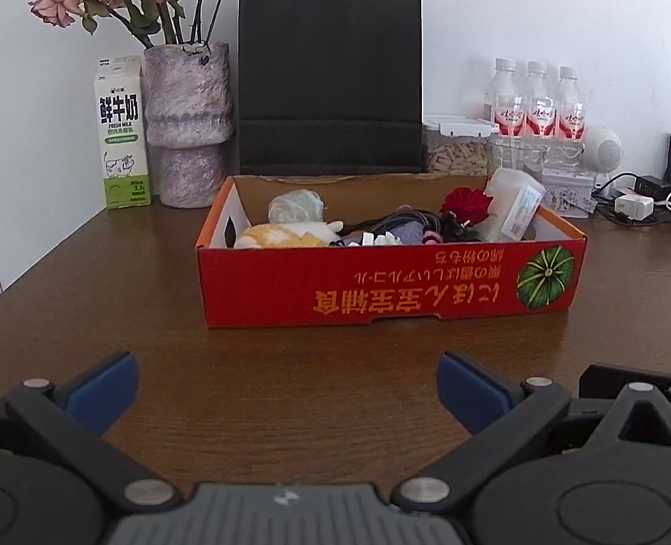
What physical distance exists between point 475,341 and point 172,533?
33.8 centimetres

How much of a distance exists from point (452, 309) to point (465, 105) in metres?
0.47

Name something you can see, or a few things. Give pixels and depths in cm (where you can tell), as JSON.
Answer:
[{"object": "red cardboard box", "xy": [387, 286], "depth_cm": 36.5}, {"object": "pale green wad", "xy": [295, 206], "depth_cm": 49.7}, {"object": "yellow plush toy", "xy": [276, 235]}, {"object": "white pack", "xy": [512, 205], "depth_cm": 44.0}, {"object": "black paper bag", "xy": [329, 75], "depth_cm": 59.7}, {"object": "milk carton", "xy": [121, 131], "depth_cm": 62.3}]

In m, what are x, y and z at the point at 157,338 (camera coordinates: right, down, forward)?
(-0.141, 0.054, 0.354)

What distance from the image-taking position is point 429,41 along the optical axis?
67.8 cm

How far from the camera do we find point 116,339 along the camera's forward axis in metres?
0.35

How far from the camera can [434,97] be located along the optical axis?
0.72 metres

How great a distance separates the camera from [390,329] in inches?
14.77

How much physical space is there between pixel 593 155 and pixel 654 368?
0.51 m

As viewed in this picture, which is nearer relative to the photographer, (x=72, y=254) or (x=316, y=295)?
(x=316, y=295)

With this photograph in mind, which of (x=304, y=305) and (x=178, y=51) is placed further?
(x=178, y=51)

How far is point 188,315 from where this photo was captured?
1.280ft

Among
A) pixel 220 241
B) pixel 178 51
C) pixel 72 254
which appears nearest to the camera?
pixel 220 241

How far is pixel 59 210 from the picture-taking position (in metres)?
0.77

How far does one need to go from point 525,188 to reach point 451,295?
0.492ft

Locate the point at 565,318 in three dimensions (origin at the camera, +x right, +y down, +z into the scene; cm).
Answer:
(20.8, 4.4, 38.9)

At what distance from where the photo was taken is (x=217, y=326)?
0.37 metres

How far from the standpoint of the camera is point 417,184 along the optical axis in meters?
0.57
